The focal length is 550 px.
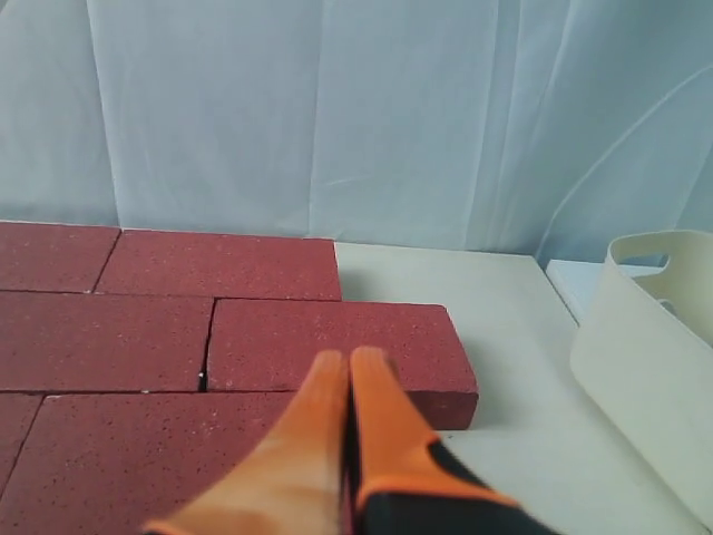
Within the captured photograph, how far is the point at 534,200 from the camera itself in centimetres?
73.6

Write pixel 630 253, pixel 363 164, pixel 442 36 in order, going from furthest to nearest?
pixel 363 164
pixel 442 36
pixel 630 253

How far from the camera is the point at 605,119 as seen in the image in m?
0.678

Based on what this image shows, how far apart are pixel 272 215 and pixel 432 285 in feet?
0.755

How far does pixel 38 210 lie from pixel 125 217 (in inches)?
4.18

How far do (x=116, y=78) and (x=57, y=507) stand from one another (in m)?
0.459

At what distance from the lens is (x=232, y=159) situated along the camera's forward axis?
686 mm

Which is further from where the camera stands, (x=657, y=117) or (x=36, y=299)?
(x=657, y=117)

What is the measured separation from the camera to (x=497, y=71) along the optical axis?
64.1 cm

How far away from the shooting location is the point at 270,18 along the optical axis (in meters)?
0.600

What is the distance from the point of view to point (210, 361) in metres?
0.467

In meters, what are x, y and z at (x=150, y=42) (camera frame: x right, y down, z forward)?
(-0.224, -0.222, 0.609)

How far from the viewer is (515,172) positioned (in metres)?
0.713

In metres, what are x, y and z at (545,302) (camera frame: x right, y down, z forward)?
(0.241, 0.073, 0.696)

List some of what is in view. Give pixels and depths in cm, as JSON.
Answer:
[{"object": "white basket", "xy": [653, 357], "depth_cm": 45.5}]

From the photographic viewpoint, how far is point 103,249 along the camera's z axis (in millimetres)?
577

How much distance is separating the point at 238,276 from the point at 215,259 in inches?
1.58

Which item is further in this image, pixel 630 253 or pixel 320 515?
pixel 630 253
